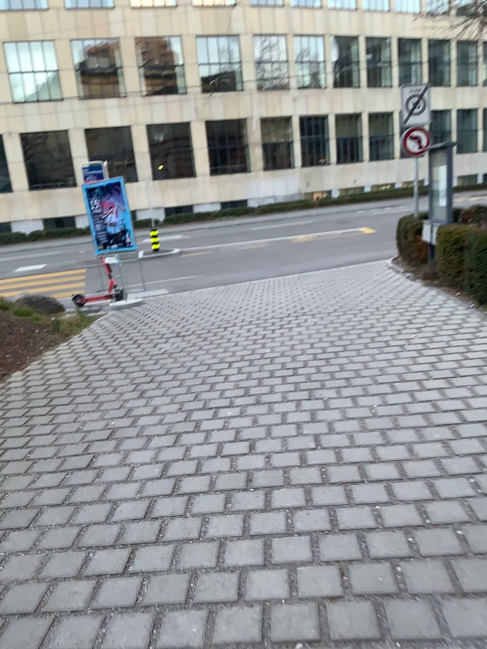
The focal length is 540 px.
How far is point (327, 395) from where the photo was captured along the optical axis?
401 cm

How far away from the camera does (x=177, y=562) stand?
2.27 m

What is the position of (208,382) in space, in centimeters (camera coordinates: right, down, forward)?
(-29, 56, 460)

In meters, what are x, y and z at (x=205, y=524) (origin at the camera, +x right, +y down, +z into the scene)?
(-0.17, 0.97, 2.52)

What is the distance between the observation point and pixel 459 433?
10.2 feet

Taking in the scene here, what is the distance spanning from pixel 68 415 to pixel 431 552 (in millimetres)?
2962

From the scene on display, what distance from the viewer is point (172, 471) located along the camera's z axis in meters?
3.09

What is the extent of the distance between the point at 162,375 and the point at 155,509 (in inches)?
90.0

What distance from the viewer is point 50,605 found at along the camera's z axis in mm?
2113

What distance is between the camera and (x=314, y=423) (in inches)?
140

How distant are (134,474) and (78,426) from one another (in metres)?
1.05

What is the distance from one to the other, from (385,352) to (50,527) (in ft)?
10.4

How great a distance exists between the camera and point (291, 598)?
200cm

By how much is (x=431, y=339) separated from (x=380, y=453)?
2253 millimetres

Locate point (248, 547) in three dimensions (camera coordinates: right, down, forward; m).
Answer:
(0.03, 0.99, 2.32)

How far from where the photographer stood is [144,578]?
7.23 feet

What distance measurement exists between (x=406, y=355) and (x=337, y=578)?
9.41 feet

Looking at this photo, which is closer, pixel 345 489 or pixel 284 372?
pixel 345 489

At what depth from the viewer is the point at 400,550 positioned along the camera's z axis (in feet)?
7.21
